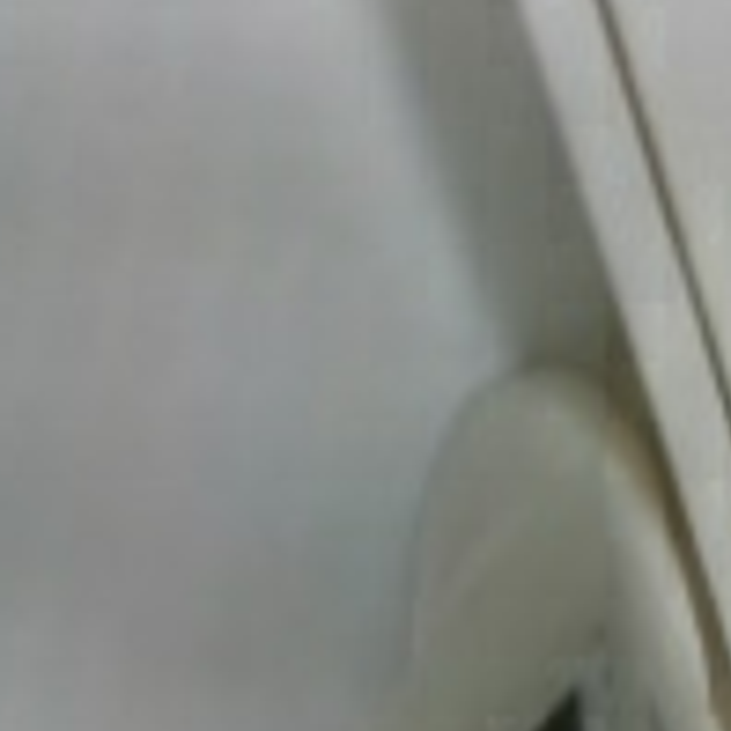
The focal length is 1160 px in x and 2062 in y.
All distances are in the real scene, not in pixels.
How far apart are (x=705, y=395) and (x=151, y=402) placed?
0.071 meters

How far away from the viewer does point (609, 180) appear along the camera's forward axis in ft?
0.380

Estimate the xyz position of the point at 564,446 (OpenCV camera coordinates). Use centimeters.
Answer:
(2.2, 0.5, 12.9)

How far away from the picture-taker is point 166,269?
0.150 m

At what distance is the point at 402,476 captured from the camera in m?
0.152

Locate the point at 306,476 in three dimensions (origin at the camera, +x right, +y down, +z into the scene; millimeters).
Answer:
(-8, 8, 153)

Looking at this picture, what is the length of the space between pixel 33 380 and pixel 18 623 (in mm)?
19

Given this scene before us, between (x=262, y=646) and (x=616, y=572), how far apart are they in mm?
65

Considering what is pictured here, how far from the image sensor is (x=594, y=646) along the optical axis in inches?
3.72

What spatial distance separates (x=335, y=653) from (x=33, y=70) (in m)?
0.054

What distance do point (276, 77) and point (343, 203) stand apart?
0.037 ft

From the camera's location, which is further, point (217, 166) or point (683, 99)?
point (217, 166)

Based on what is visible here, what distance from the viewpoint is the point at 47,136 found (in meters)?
0.149

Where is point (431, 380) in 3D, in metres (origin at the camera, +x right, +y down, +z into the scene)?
(0.008, 0.001, 0.149)

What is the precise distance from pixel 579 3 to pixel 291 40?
0.043 m

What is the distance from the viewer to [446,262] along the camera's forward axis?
0.147 meters

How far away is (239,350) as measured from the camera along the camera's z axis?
15.1 centimetres

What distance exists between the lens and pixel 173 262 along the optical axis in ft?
0.492

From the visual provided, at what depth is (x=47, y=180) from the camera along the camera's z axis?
0.150m

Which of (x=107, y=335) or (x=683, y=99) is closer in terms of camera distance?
(x=683, y=99)
